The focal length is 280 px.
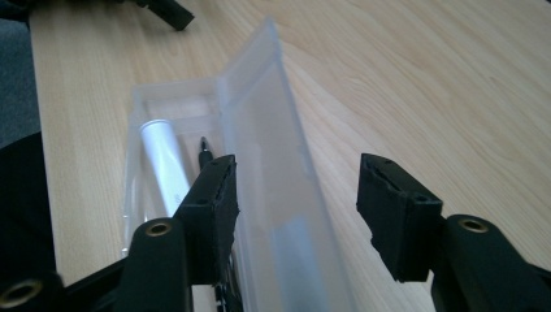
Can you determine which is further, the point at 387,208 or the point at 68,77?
the point at 68,77

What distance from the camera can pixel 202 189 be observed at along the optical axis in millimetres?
79

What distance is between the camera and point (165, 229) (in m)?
0.068

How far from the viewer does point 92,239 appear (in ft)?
0.631

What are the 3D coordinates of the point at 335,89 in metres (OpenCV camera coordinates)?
(0.059, -0.064, 0.273)

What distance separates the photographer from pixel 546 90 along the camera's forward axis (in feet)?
0.944

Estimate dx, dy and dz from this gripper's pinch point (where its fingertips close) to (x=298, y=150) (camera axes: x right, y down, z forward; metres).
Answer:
(0.010, -0.011, 0.124)

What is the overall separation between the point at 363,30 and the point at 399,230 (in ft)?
0.994

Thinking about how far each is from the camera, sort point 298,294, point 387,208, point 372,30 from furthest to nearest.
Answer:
point 372,30 > point 298,294 > point 387,208

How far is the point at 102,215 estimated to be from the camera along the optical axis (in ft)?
0.659

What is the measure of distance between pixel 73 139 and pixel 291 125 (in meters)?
0.181

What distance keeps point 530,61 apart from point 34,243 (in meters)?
0.532

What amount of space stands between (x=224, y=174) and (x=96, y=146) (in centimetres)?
19.1

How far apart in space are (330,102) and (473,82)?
0.511 ft

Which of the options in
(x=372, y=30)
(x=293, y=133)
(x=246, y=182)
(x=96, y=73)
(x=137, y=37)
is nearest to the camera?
(x=246, y=182)

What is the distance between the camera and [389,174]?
0.083m

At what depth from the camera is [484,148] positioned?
0.248m

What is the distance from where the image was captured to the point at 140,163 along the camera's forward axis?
8.77 inches

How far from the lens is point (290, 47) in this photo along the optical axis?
0.299m

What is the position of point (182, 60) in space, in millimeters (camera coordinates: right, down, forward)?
(-92, -95, 282)

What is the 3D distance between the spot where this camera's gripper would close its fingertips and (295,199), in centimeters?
10.5

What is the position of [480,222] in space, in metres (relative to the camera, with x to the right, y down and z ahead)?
(0.048, 0.016, 0.066)

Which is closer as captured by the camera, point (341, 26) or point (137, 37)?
point (137, 37)

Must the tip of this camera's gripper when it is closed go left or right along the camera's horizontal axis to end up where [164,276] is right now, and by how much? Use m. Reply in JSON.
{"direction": "left", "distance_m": 0.030}

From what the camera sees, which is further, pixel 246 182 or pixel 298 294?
pixel 246 182

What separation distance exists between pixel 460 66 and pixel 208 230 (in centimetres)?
33.3

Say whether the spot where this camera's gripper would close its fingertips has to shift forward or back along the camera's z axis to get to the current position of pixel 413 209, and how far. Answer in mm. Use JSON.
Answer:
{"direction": "back", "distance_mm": 44}
